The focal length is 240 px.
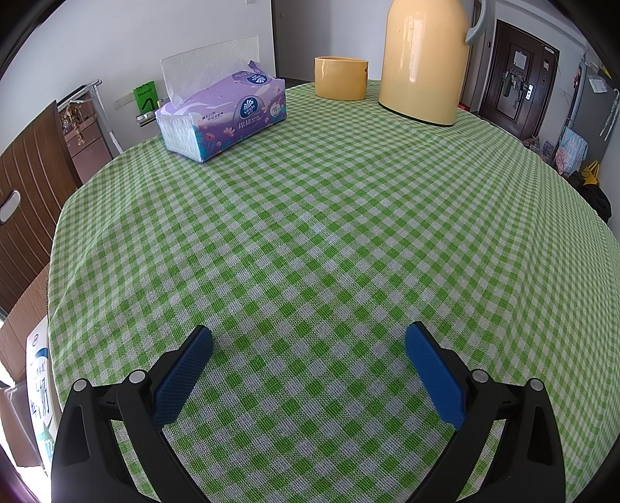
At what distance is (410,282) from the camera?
0.132 meters

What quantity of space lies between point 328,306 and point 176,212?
0.473ft

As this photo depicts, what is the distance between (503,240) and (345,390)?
17.7 cm

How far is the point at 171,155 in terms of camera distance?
238 millimetres

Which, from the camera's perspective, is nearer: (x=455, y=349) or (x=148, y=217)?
(x=455, y=349)

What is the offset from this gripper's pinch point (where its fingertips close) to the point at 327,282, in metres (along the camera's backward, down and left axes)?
(-0.003, -0.022, -0.011)

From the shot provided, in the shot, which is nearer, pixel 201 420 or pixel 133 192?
pixel 201 420

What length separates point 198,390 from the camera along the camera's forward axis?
0.316ft

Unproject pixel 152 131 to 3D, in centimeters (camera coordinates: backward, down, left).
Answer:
(-151.1, -110.2, 133.8)

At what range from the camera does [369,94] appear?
35.5 cm

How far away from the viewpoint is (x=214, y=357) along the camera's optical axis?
10.8 cm

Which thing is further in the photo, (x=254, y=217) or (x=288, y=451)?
(x=254, y=217)

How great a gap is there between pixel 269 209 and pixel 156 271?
92mm

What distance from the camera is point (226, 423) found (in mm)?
88

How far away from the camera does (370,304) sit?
12.5 centimetres

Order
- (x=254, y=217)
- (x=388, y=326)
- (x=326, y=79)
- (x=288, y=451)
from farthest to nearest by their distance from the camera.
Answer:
(x=326, y=79) > (x=254, y=217) > (x=388, y=326) > (x=288, y=451)

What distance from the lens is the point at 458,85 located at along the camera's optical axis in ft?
0.768

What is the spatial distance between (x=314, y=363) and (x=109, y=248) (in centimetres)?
18.7

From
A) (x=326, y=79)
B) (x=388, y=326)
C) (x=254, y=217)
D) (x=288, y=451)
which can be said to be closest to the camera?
(x=288, y=451)

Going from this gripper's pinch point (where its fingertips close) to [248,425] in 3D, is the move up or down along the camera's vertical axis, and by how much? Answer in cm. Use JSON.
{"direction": "down", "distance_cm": 4.2}

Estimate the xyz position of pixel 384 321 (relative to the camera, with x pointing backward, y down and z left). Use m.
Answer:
(-0.119, 0.033, -0.040)

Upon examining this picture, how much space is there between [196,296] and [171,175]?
0.509 feet

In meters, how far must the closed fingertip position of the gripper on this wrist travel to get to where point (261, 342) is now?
0.030

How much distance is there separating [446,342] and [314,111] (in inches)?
12.49

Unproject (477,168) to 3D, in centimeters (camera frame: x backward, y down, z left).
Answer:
(-21.8, -11.0, -20.3)

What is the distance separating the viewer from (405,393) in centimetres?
9.5

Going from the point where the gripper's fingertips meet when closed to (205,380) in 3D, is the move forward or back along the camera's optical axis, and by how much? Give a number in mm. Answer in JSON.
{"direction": "back", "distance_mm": 30}
